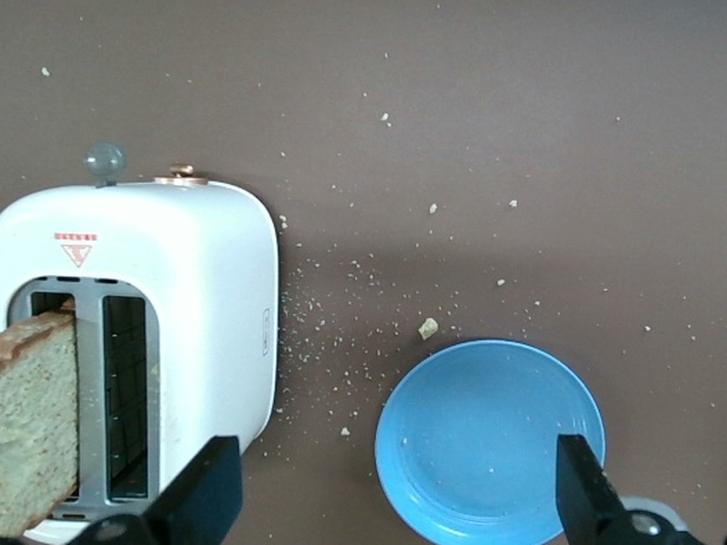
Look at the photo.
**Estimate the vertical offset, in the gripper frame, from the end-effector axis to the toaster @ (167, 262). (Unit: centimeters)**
Up 4 cm

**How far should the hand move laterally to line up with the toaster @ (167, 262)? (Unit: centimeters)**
Left 14 cm

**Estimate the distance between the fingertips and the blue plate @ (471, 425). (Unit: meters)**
Around 0.33 m

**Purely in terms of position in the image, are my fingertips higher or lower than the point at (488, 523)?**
Higher

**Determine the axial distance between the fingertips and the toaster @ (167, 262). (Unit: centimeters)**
Around 14 cm

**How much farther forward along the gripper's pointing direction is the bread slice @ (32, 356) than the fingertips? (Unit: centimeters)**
Around 11 cm

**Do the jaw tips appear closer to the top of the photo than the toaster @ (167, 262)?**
No

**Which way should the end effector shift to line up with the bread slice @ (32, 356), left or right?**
Left

